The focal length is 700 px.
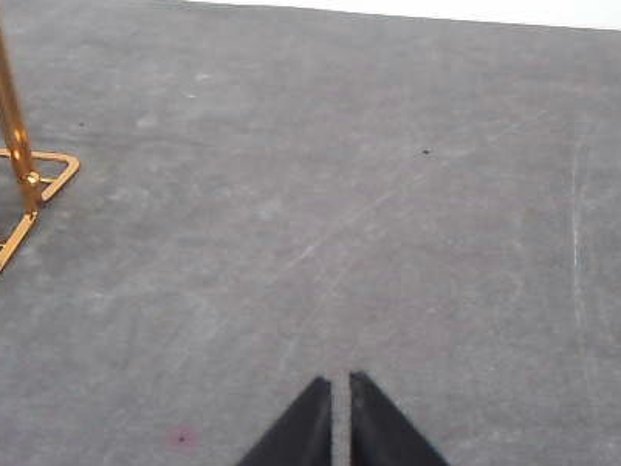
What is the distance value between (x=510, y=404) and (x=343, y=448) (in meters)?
0.172

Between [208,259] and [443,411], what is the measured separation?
14.0cm

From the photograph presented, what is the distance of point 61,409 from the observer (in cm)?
26.8

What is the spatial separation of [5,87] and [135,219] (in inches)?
3.50

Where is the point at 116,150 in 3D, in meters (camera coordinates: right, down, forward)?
(-0.119, -0.051, 0.439)

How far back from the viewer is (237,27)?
0.650 m

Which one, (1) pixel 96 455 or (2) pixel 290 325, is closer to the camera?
(1) pixel 96 455

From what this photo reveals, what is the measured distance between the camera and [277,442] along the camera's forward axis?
9.8 cm

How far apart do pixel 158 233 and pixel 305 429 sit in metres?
0.278

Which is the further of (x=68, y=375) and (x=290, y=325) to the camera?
(x=290, y=325)

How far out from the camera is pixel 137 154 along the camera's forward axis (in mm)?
436

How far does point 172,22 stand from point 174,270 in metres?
0.381

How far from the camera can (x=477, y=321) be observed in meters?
0.315

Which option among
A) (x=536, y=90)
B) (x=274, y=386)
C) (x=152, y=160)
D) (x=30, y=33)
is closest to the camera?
(x=274, y=386)

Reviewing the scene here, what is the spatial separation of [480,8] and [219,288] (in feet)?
1.556

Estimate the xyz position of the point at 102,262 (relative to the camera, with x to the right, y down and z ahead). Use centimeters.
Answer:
(-10.0, 1.4, 34.4)

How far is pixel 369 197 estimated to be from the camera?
40.3 cm

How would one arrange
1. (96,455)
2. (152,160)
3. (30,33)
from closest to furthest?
(96,455), (152,160), (30,33)

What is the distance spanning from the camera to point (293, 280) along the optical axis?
33.6 centimetres

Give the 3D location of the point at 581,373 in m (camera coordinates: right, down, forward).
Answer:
(0.113, 0.059, 0.288)

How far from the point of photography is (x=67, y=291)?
0.324 metres

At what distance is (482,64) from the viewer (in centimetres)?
59.1

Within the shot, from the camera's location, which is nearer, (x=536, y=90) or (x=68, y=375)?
(x=68, y=375)
